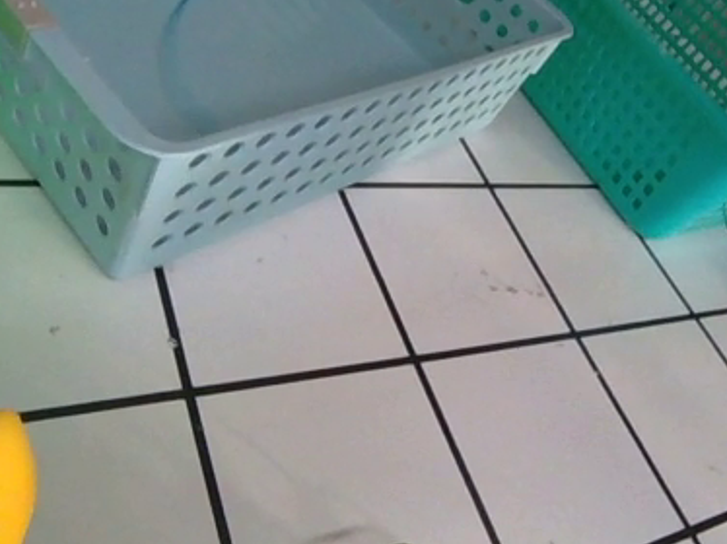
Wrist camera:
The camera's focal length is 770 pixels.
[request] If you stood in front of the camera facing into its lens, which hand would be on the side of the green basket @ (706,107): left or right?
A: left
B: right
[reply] A
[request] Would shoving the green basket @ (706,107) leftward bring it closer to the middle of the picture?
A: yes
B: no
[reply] A
